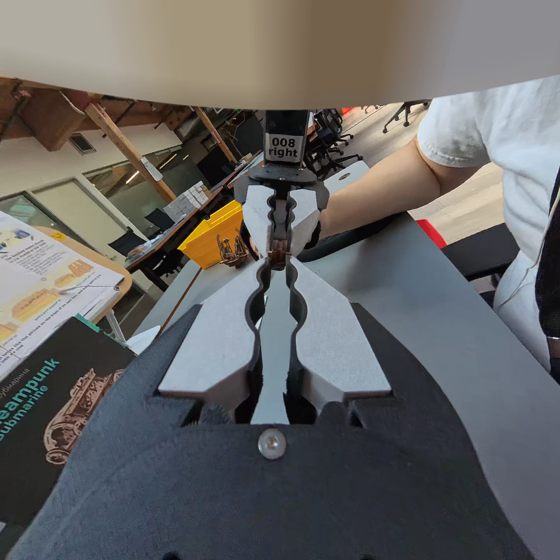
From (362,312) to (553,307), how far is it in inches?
6.99

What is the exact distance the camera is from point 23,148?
3.975 meters

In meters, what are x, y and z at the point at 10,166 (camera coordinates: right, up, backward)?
(-4.254, 1.783, -3.707)

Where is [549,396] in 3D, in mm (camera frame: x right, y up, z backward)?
(165, -71, -144)

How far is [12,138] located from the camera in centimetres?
389.9

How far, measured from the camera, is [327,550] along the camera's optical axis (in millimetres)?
38

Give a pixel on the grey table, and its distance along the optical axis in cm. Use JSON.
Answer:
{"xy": [394, 303], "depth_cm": 25.7}

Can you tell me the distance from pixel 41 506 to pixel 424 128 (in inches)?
24.47

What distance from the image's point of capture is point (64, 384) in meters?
0.292

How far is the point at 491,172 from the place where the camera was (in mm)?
1495

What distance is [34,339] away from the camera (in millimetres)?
397

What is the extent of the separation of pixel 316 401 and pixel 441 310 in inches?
8.14

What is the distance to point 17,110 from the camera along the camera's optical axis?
3136 mm

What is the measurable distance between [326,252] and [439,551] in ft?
1.258

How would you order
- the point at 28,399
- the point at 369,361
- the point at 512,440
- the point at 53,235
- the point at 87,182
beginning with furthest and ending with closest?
the point at 87,182 → the point at 53,235 → the point at 28,399 → the point at 512,440 → the point at 369,361

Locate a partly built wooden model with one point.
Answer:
(232, 251)

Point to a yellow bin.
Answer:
(212, 236)

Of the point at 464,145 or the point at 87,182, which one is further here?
the point at 87,182

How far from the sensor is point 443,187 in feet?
1.160

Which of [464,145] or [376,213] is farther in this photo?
[376,213]

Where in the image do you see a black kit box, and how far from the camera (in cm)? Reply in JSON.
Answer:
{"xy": [45, 409], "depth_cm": 27.0}

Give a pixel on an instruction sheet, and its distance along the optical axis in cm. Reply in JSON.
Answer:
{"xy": [45, 272], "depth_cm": 46.8}
